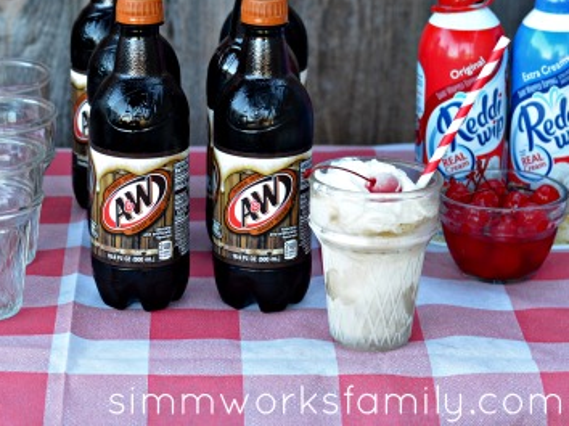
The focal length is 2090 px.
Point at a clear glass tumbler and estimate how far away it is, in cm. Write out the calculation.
Location: (372, 254)
Opposite edges: (370, 349), (373, 158)
Size in the image = √((373 − 370)² + (349 − 158)²) = 191 px
Physical size ≈ 12.4 cm
Distance from the camera = focal length × physical size / size in the image = 2090 × 12.4 / 191 = 135.7 cm
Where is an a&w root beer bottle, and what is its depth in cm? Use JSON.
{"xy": [139, 166], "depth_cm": 137.6}
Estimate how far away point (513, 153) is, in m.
1.516
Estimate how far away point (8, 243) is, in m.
1.417
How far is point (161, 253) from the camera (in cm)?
139.6
